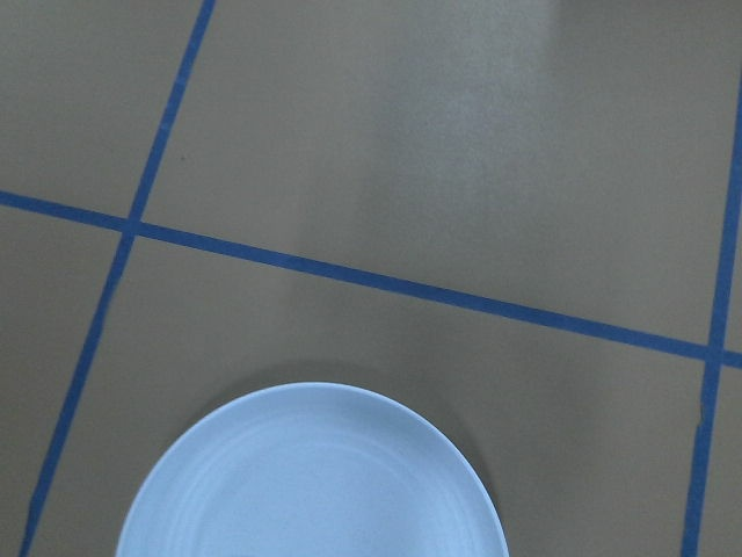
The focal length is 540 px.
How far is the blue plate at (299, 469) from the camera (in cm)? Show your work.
Real size ≈ 19.0 cm
Edge pixels: (153, 469), (472, 469)
Size in pixels = 472 − 153 = 319 px
Distance = focal length × real size / size in pixels = 540 × 19.0 / 319 = 32.2 cm
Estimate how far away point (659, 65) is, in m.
0.387
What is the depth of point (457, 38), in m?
0.399
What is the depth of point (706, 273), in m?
0.358
